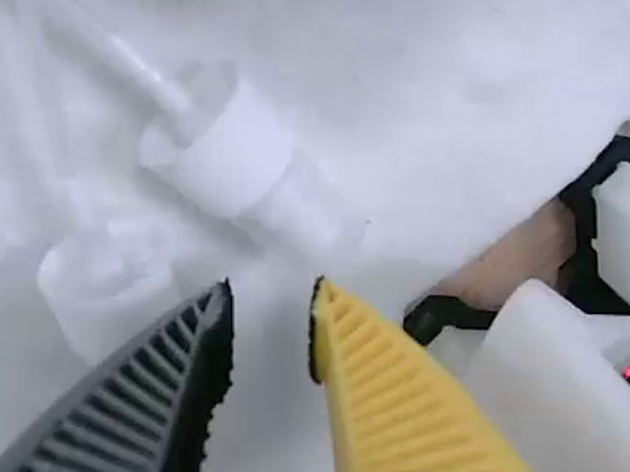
> how far is point (41,370) from point (560,119) in real life
13.0 cm
> the depth at point (105,390)?
9.7 cm
> Does point (15,215) or point (560,119) sit farther from the camera?
point (560,119)
> If I'm looking through this camera, how far away is point (51,463)?
8.5 cm
> how far away is point (0,19) from the camera in this shot
11.3 cm
